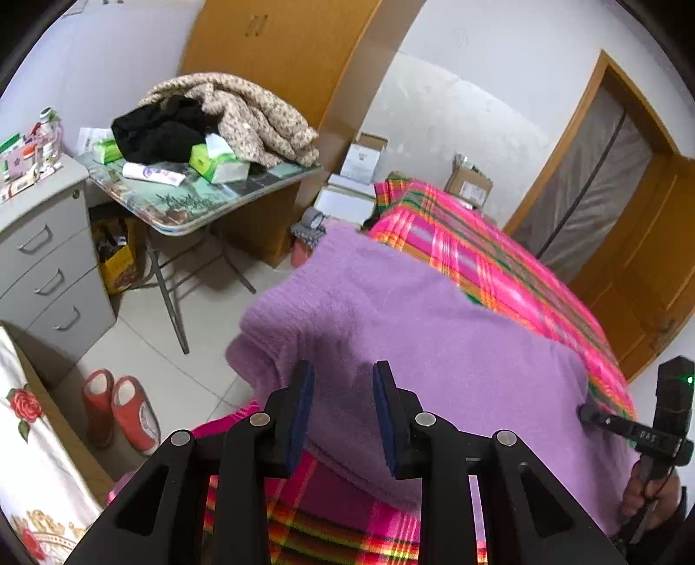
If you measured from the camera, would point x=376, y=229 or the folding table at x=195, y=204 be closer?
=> point x=376, y=229
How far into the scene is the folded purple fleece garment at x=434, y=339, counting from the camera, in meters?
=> 0.19
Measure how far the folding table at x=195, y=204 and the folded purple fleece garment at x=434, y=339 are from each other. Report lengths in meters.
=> 0.46
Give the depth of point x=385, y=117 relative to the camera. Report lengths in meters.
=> 1.17
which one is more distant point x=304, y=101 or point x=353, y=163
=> point x=353, y=163
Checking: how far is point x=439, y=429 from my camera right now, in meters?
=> 0.07
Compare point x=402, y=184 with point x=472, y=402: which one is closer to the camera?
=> point x=472, y=402
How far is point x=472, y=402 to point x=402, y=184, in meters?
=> 0.59
